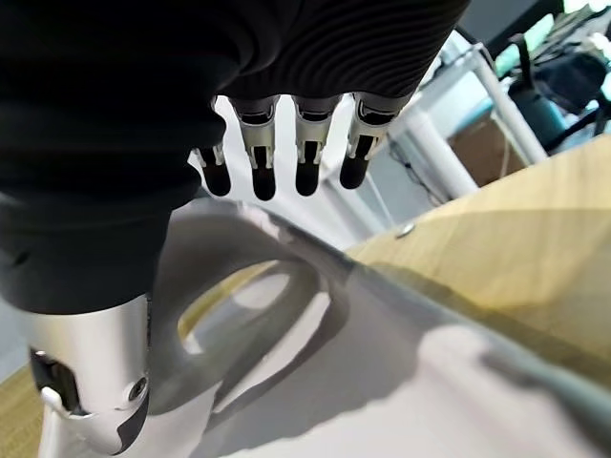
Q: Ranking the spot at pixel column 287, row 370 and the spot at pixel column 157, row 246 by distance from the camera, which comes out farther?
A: the spot at pixel column 287, row 370
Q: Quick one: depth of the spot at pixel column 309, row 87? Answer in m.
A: 0.079 m
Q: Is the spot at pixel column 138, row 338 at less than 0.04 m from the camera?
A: no
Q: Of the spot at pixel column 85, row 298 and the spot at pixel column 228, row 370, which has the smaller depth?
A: the spot at pixel column 85, row 298
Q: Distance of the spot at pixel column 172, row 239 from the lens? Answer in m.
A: 0.147 m
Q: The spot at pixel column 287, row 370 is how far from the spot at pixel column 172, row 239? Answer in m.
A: 0.082 m
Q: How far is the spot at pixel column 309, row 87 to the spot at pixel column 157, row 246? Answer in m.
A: 0.056 m
